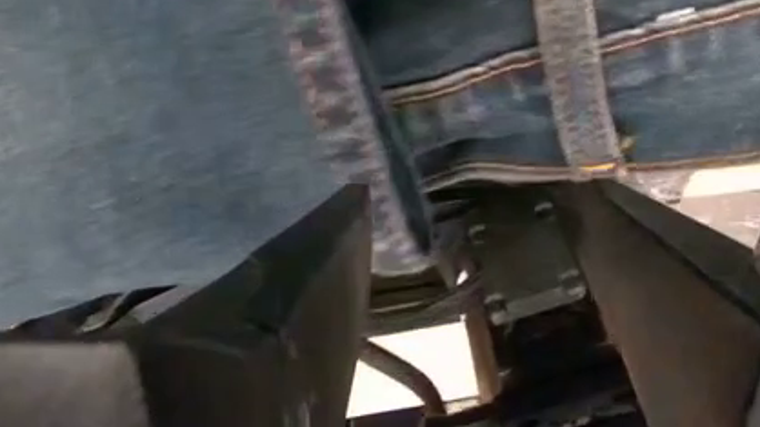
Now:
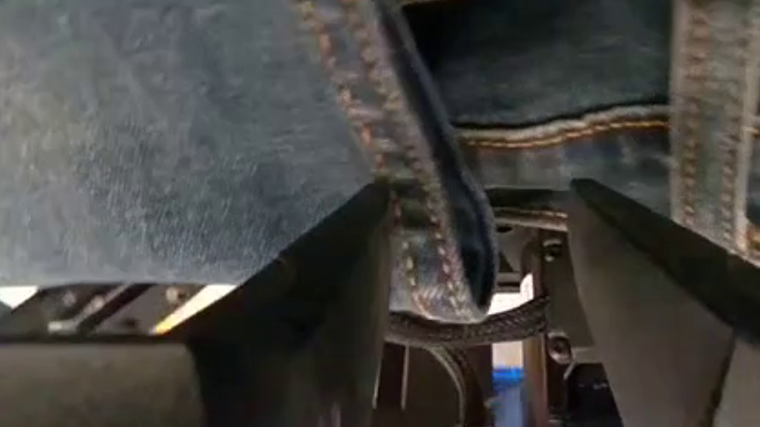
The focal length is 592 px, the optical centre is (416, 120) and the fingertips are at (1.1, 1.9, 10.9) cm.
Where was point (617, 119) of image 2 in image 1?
[505, 63]
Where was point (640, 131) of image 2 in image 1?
[524, 70]
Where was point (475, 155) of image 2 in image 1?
[403, 115]
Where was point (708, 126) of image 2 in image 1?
[567, 46]
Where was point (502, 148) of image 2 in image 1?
[423, 100]
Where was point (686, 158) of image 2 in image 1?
[558, 79]
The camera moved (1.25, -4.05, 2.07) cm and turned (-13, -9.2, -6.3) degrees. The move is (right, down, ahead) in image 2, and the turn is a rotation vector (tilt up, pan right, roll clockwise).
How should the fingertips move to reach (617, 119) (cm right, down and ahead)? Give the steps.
Same point in image 1: (505, 63)
Lens distortion: small
Without the rotation = (505, 63) rotated by (13, 9.2, 6.3) degrees = (627, -67)
Shift in y = -67 − 119 = -186 px
Pixels from centre = -67 − 120 = -187 px
Depth = (focal length × move down − pixels from centre × move ahead) / shift = (592 × (-4.05) − (-187) × 2.07) / (-186) = (-2397.6 − (-387.09)) / (-186) = -2010.51 / (-186) = 10.8 cm
Right of the camera = (x − centre x) × depth / focal length = (617 − 416) × 10.8 / 592 = 3.7 cm
Down from the camera = (y − centre y) × depth / focal length = (119 − 120) × 10.8 / 592 = 0.0 cm
From the fingertips = (right, down, depth) − fingertips = (3.7, 0.0, 10.8) − (1.1, 1.9, 10.9) = (2.6, -1.9, -0.1) cm
Between the fingers? maybe
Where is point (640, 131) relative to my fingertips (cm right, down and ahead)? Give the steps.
Same point in image 1: (524, 70)
Lens distortion: small
Without the rotation = (524, 70) rotated by (13, 9.2, 6.3) degrees = (647, -57)
Shift in y = -57 − 131 = -188 px
Pixels from centre = -57 − 120 = -177 px
Depth = (focal length × move down − pixels from centre × move ahead) / shift = (592 × (-4.05) − (-177) × 2.07) / (-188) = (-2397.6 − (-366.39)) / (-188) = -2031.21 / (-188) = 10.8 cm
Right of the camera = (x − centre x) × depth / focal length = (640 − 416) × 10.8 / 592 = 4.1 cm
Down from the camera = (y − centre y) × depth / focal length = (131 − 120) × 10.8 / 592 = 0.2 cm
From the fingertips = (right, down, depth) − fingertips = (4.1, 0.2, 10.8) − (1.1, 1.9, 10.9) = (3.0, -1.7, -0.1) cm
Between the fingers? maybe
